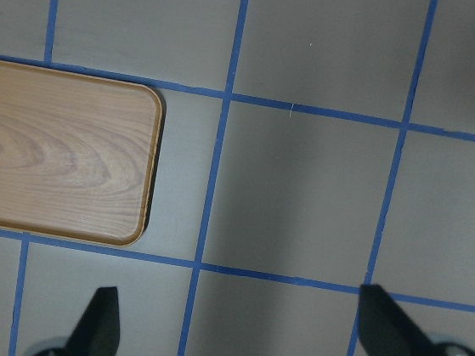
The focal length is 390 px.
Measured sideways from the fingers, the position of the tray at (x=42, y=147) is 23.3 centimeters left.
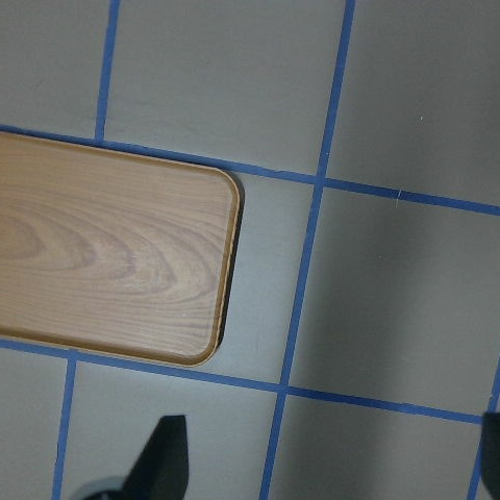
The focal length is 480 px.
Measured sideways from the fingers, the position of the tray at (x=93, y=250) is 23.3 centimeters left.
